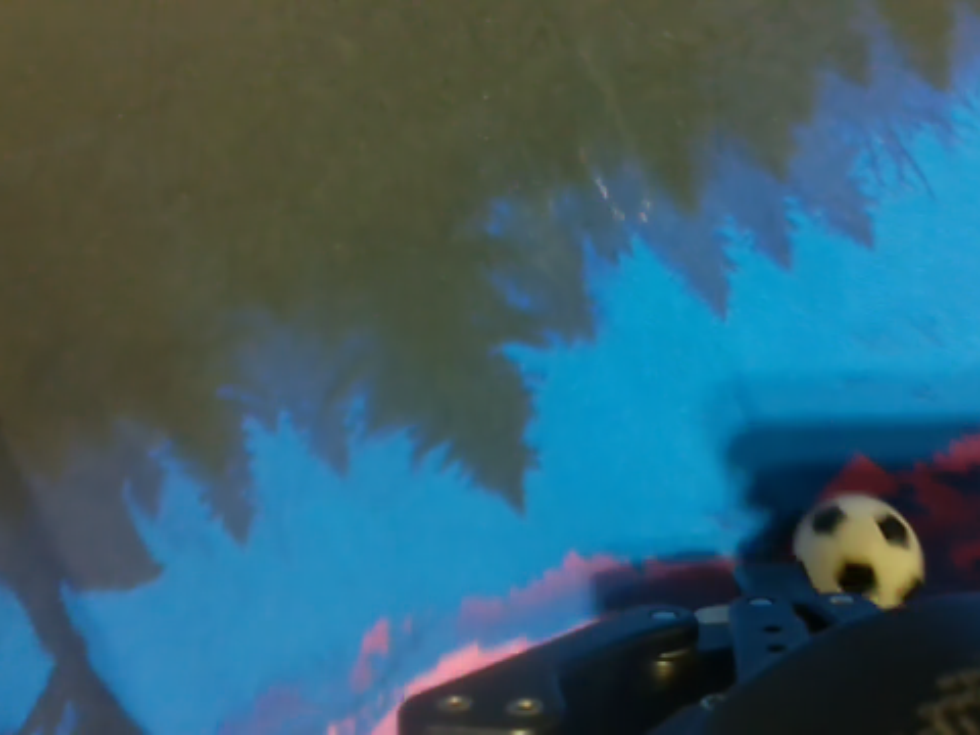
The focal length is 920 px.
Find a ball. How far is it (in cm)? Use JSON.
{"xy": [856, 544], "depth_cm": 25.5}
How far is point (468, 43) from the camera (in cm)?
28.5
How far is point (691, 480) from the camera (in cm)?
28.8
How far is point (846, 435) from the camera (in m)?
0.28
